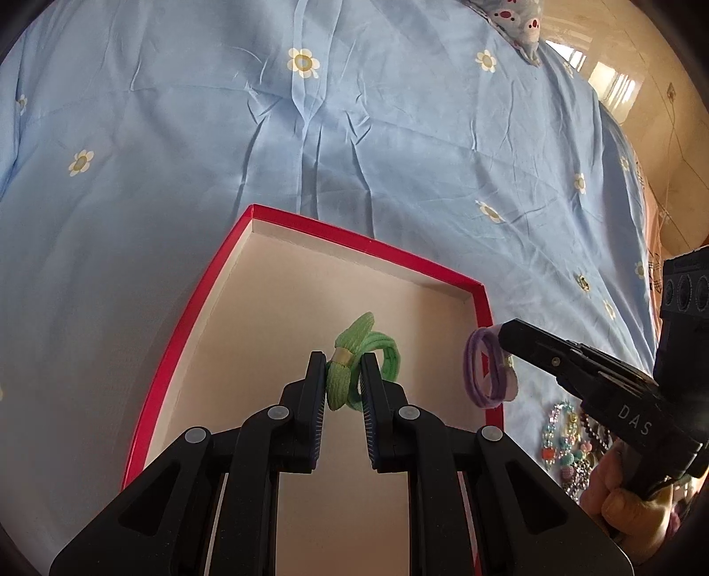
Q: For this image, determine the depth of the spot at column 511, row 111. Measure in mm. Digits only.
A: 337
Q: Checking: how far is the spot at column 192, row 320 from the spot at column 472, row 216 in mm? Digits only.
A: 325
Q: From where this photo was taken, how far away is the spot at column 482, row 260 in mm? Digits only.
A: 264
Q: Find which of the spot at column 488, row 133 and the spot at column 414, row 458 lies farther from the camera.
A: spot at column 488, row 133
